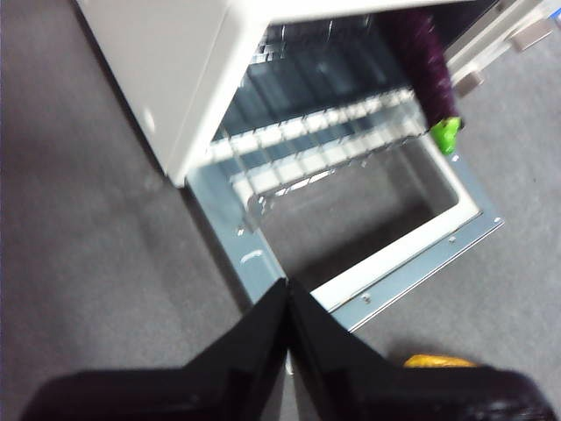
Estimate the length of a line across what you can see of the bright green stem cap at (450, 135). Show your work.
Physical size ≈ 2.5 cm
Opposite edges: (442, 120), (455, 144)
Apparent size = √((455 − 442)² + (144 − 120)²) = 27 px
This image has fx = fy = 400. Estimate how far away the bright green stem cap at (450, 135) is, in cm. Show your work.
Depth = focal length × physical size ÷ apparent size = 400 × 2.5 ÷ 27 = 37.0 cm
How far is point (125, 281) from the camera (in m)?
0.289
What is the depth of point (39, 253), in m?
0.273
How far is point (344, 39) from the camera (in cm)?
44.4
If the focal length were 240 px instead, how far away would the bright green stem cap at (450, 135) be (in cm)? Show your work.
Depth = focal length × physical size ÷ apparent size = 240 × 2.5 ÷ 27 = 22.2 cm
